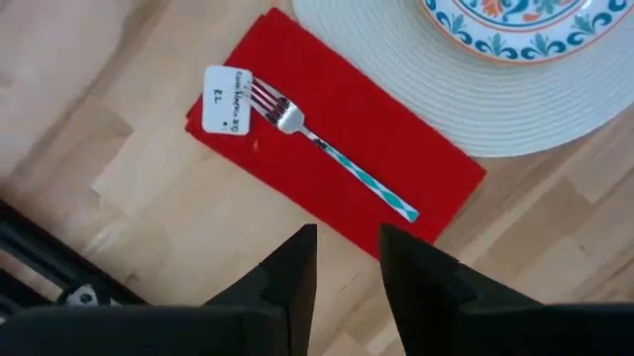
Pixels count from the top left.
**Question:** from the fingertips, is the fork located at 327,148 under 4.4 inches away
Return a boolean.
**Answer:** false

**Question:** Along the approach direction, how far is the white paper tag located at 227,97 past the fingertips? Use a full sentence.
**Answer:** Measured along the approach axis, the fingertips are short of the white paper tag located at 227,97 by 6.1 inches.

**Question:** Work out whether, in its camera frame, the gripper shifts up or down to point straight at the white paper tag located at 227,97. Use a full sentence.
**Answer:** To line up on the white paper tag located at 227,97, the camera view shows the gripper should go up.

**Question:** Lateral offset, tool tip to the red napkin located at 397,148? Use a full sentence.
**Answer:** Measured sideways from the fingers, the position of the red napkin located at 397,148 is 2.1 inches to the right.

